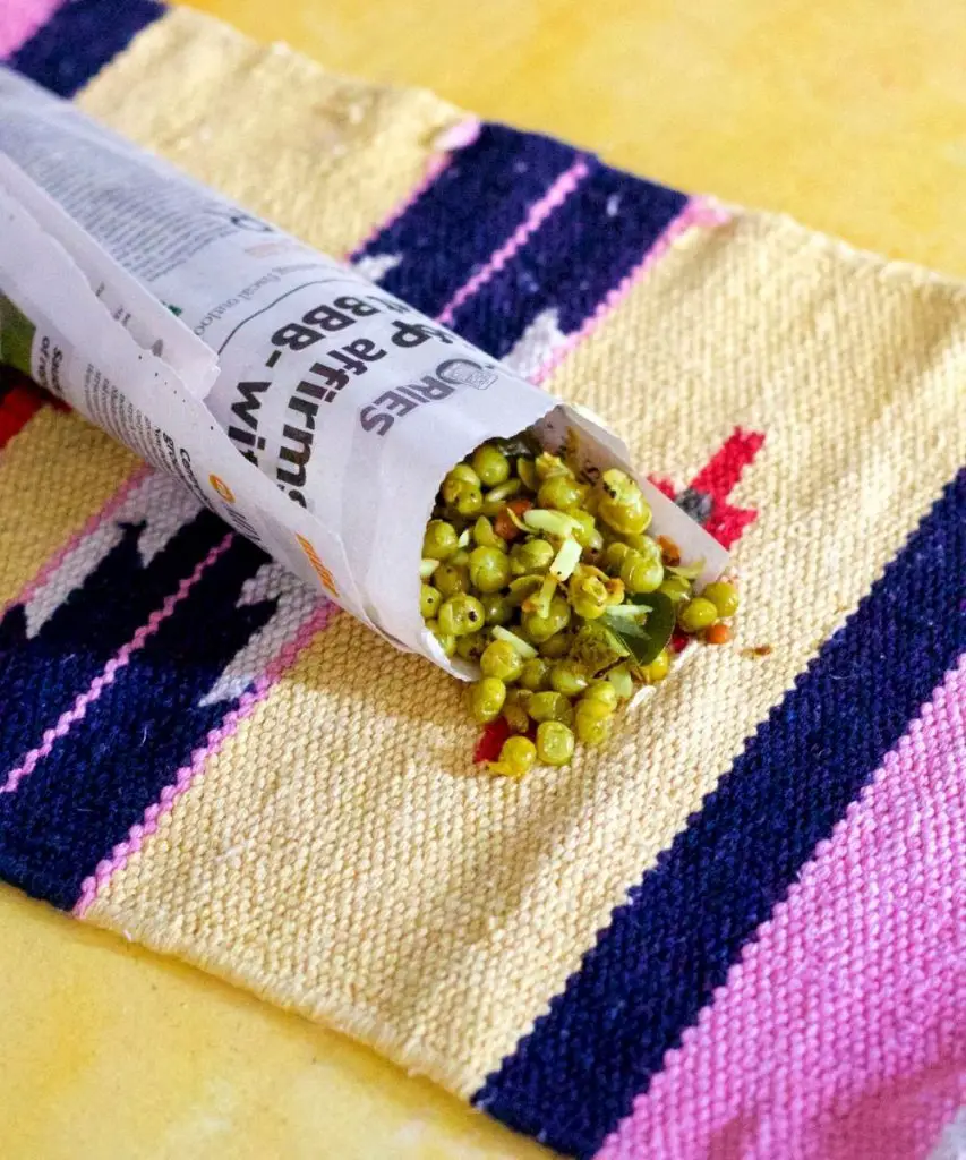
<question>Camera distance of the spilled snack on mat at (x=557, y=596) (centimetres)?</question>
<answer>roughly 44 cm</answer>
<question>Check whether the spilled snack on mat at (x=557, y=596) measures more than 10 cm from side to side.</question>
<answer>no</answer>
